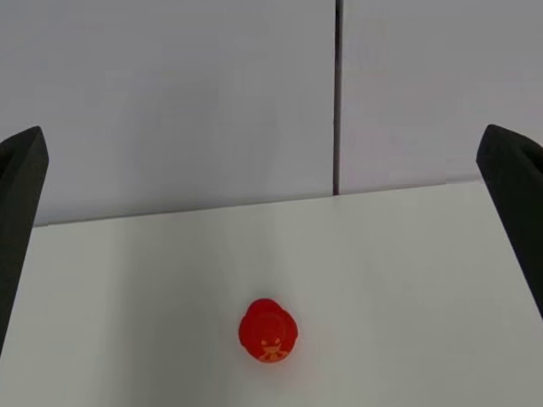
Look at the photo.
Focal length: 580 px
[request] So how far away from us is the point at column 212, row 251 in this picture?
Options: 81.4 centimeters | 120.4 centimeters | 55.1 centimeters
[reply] 55.1 centimeters
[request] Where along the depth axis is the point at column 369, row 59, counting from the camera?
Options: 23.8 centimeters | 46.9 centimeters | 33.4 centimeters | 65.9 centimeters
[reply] 46.9 centimeters
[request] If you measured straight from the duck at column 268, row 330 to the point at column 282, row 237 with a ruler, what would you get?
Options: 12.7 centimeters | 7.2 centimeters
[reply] 12.7 centimeters
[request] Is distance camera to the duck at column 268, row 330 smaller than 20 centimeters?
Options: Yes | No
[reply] No
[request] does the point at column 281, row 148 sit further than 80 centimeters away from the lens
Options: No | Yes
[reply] No
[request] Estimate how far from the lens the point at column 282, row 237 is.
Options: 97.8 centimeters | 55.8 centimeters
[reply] 55.8 centimeters
